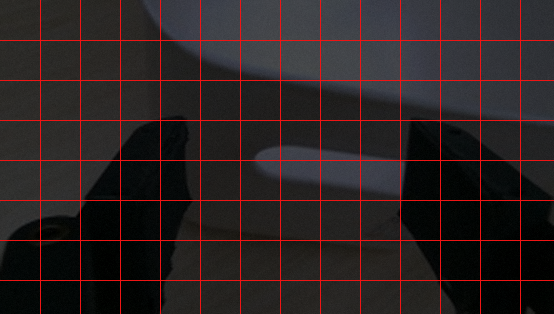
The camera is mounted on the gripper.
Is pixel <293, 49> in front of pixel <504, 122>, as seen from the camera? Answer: No.
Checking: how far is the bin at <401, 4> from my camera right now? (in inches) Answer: 14.3in.
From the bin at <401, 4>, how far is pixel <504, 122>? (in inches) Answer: 9.5in.
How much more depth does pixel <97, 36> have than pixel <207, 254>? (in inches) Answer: 2.1in.
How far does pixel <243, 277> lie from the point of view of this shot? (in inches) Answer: 9.6in.
